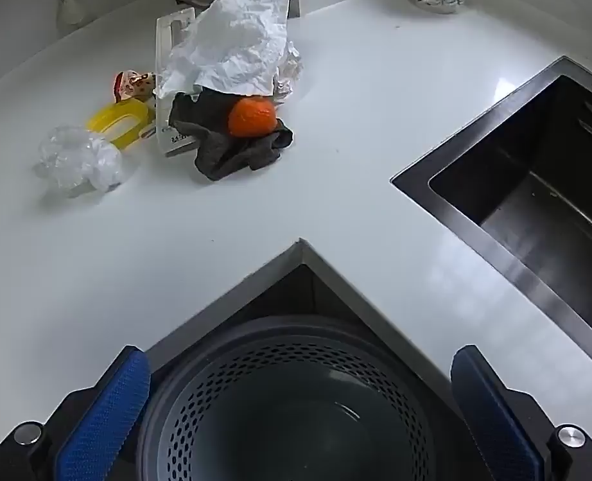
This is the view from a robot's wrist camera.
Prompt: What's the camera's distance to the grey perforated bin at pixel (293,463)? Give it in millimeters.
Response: 426 mm

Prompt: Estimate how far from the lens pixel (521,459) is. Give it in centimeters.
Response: 6.2 cm

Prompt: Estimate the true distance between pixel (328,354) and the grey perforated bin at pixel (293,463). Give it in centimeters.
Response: 17.6 cm

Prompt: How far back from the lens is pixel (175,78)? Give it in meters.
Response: 0.378 m

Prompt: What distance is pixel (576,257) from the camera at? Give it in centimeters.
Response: 49.7 cm

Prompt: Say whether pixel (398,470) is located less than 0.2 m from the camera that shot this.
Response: no

